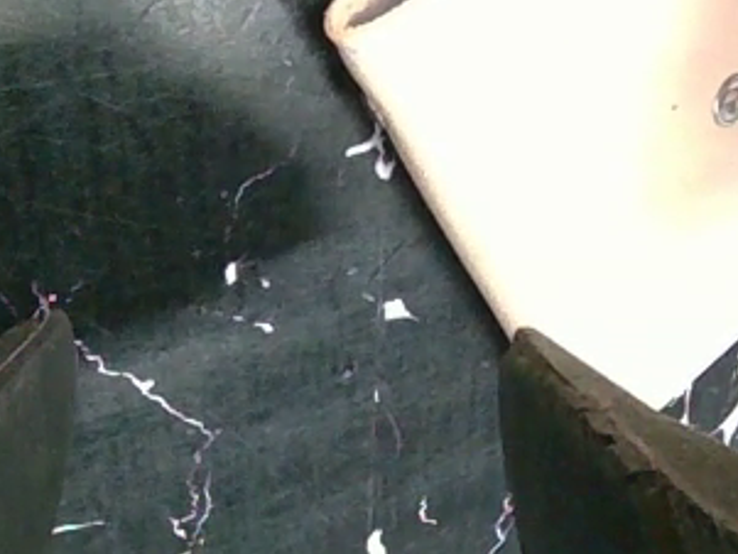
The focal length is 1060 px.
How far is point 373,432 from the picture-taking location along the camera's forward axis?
200mm

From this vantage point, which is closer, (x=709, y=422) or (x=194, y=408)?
(x=194, y=408)

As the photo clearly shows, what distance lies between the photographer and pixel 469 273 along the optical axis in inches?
7.55

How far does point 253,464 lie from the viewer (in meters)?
0.188

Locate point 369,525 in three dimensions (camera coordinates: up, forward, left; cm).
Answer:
(-4.9, 21.3, 0.0)

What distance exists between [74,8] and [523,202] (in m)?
0.074

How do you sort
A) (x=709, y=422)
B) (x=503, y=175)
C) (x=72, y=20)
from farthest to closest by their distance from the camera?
(x=709, y=422) > (x=503, y=175) > (x=72, y=20)

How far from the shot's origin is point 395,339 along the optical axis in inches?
7.52

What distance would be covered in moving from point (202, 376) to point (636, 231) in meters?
0.076

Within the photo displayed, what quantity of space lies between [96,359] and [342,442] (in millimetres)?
55

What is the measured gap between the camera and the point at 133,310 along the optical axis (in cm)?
15.9

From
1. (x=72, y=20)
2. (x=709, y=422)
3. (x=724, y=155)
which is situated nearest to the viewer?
(x=72, y=20)

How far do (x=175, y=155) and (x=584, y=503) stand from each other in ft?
0.249

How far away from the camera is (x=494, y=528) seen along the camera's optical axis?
23.4 cm

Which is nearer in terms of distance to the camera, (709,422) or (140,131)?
(140,131)

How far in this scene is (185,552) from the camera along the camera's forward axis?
0.627 feet

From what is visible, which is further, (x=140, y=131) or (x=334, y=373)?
(x=334, y=373)

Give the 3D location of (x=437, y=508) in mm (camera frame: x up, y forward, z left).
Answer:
(-47, 221, -14)

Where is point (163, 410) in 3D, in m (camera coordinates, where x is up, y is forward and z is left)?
(-0.022, 0.172, 0.034)

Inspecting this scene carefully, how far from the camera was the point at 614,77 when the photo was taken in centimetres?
16.2

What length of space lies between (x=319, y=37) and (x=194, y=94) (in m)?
0.020

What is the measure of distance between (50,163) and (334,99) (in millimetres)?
44

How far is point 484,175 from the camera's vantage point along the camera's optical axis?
160 mm
